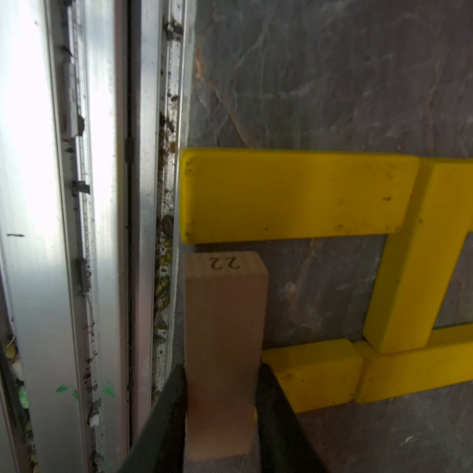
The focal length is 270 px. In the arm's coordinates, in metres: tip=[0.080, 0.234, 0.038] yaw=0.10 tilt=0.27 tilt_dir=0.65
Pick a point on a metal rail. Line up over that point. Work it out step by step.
Metal rail: at (106, 205)
Where the gripper would land: (219, 382)
Error right in the image ≈ -0.036 m
Error up in the image ≈ 0.056 m
Image right, in the arm's axes = (cos(yaw), sin(yaw)) = (cos(0.10), sin(0.10)) = (0.995, 0.100)
Image up, in the arm's axes = (-sin(yaw), cos(yaw)) = (-0.100, 0.995)
Move = error right · image right + error up · image up = -0.036 · (0.995, 0.100) + 0.056 · (-0.100, 0.995) = (-0.041, 0.052) m
Goal = tip + move = (0.080, 0.234) + (-0.041, 0.052) = (0.039, 0.286) m
Length of the move = √((-0.041)² + 0.052²) = 0.066 m
Lined up to begin with (within 0.02 m)? 0.066 ≥ 0.02, so no
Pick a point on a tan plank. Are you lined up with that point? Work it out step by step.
Tan plank: at (224, 327)
Where the gripper would land: (219, 382)
Error right in the image ≈ 0.001 m
Error up in the image ≈ 0.026 m
Image right, in the arm's axes = (cos(yaw), sin(yaw)) = (cos(0.10), sin(0.10)) = (0.995, 0.100)
Image up, in the arm's axes = (-sin(yaw), cos(yaw)) = (-0.100, 0.995)
Move = error right · image right + error up · image up = 0.001 · (0.995, 0.100) + 0.026 · (-0.100, 0.995) = (-0.002, 0.026) m
Goal = tip + move = (0.080, 0.234) + (-0.002, 0.026) = (0.078, 0.260) m
Length of the move = √((-0.002)² + 0.026²) = 0.026 m
Lined up (within 0.02 m)? 0.026 ≥ 0.02, so no
